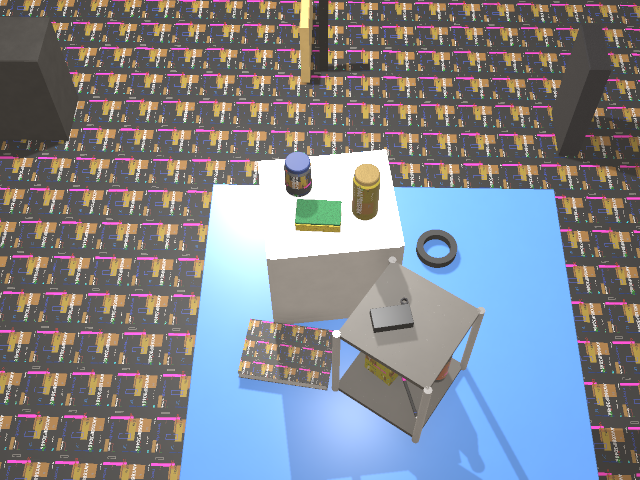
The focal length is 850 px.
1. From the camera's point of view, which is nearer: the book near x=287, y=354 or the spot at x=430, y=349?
the spot at x=430, y=349
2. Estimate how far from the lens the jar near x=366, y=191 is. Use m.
about 1.93 m
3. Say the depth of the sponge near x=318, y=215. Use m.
about 2.00 m
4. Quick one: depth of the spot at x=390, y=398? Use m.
about 2.13 m
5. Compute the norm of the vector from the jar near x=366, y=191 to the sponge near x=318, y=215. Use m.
about 0.14 m
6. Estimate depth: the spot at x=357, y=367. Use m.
about 2.17 m
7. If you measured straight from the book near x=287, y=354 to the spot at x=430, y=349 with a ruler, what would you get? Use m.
about 0.45 m
